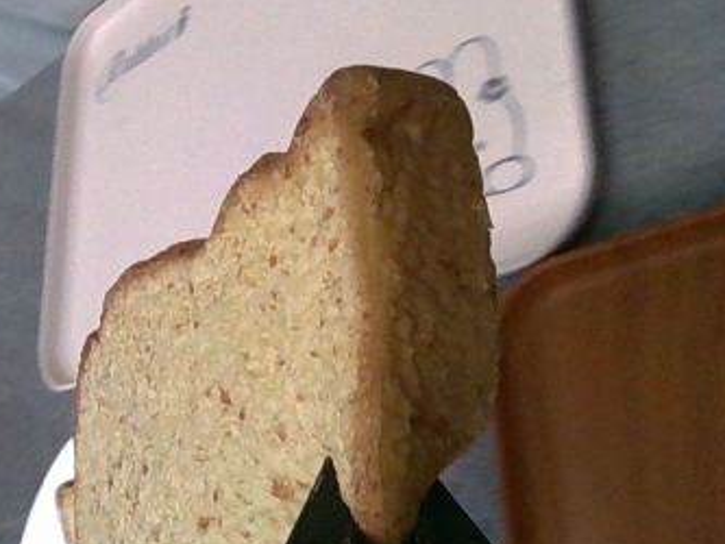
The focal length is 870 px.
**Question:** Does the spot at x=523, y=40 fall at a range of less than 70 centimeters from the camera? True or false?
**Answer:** True

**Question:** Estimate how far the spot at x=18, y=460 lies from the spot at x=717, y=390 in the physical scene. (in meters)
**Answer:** 0.432

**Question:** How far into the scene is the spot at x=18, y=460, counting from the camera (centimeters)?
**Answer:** 53.2

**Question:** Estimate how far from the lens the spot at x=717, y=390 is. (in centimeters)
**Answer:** 25.4

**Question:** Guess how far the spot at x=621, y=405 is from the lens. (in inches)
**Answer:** 10.7

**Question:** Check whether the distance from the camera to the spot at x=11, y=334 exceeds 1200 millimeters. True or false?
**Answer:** False

